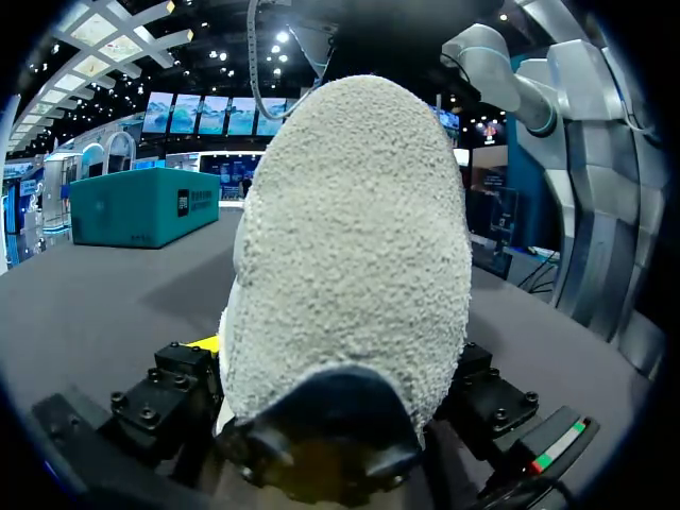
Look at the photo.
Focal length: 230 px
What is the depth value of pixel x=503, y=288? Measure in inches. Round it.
11 in
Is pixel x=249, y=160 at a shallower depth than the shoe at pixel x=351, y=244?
No
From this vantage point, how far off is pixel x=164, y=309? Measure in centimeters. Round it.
15 cm
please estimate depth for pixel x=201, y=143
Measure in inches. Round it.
177 in
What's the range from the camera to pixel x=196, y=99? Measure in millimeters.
4017 mm
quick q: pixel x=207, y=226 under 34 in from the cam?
Yes
